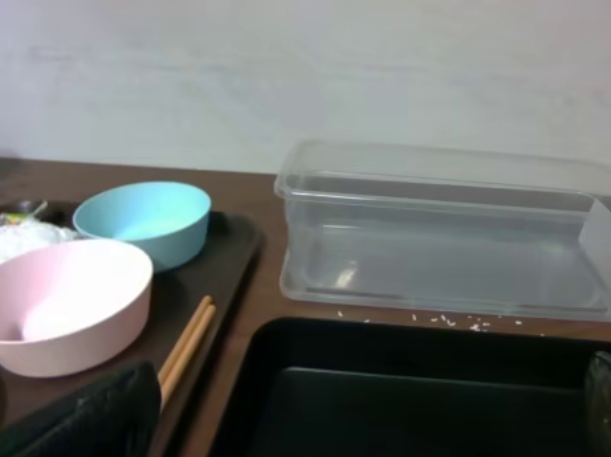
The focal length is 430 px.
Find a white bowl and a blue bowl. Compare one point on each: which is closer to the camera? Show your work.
White bowl: pixel (56, 305), depth ~ 33.8 cm
Blue bowl: pixel (142, 221), depth ~ 44.8 cm
Depths: 33.8 < 44.8
Closer: white bowl
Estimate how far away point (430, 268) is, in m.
0.43
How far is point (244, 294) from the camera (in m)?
0.38
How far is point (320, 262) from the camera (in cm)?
41.8
